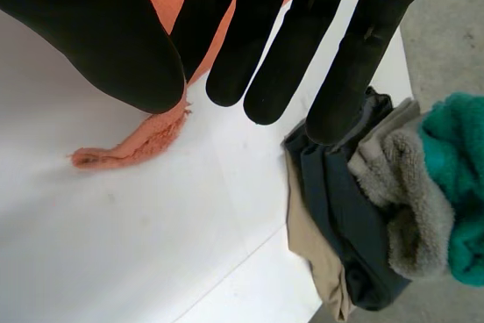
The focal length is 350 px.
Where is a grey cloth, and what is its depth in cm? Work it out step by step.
Location: (387, 167)
Edges: (379, 123), (430, 277)
Apparent span = √((430 - 379)² + (277 - 123)²) = 162 px
Actual span ≈ 15.7 cm
Distance = focal length × actual span / apparent span = 350 × 15.7 / 162 = 33.9 cm
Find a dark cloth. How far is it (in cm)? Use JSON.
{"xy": [351, 223], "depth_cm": 34.8}
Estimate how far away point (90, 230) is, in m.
0.239
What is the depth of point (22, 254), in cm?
21.0
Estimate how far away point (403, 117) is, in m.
0.405
